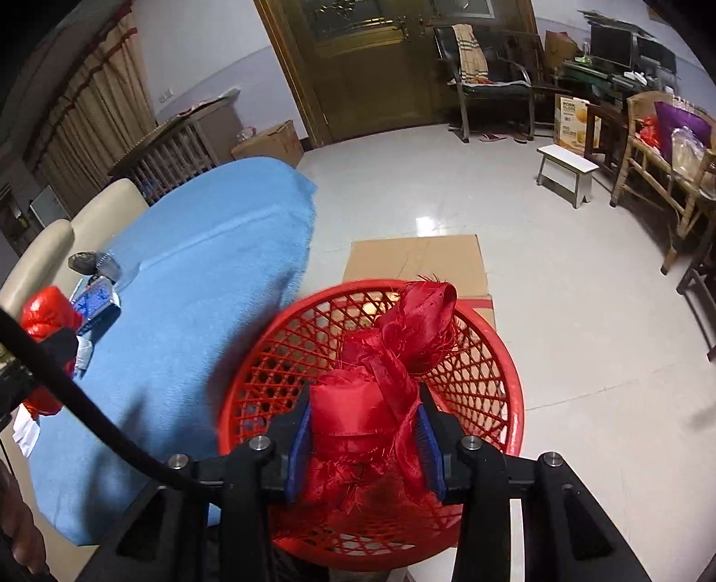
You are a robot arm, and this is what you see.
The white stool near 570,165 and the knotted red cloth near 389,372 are 146.4 centimeters apart.
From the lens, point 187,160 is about 176.0 centimeters away.
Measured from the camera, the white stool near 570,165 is 95.8 centimeters away.
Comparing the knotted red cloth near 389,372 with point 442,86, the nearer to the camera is the knotted red cloth near 389,372.
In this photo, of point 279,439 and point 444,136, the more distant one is point 444,136.
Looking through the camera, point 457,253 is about 43.9 centimeters away.
